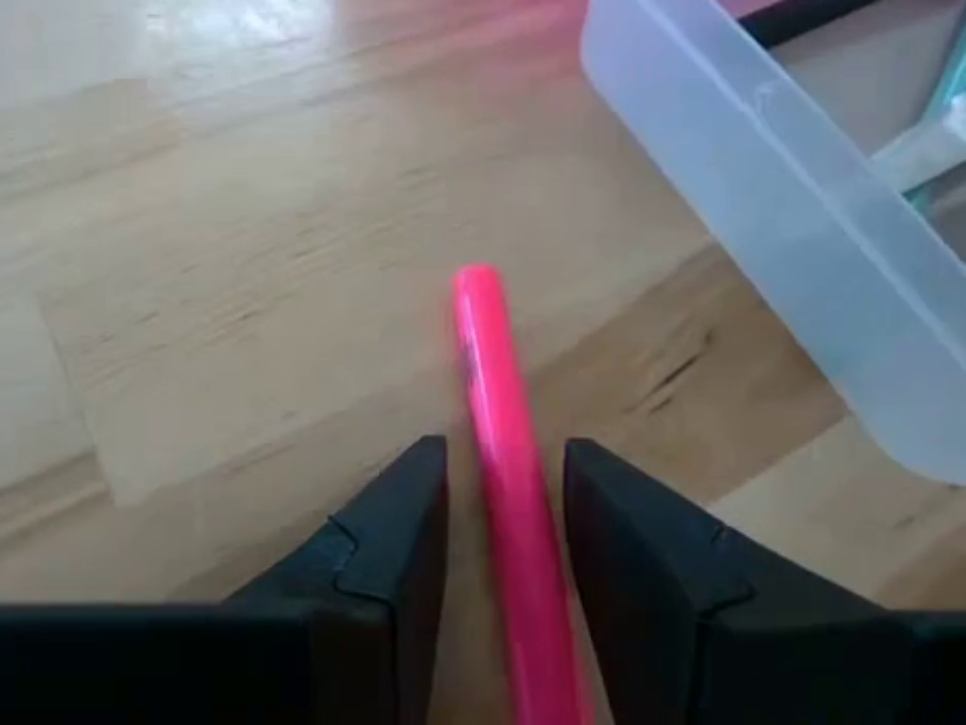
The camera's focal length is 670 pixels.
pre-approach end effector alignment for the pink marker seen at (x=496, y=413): left: 0.00 m, up: 0.01 m
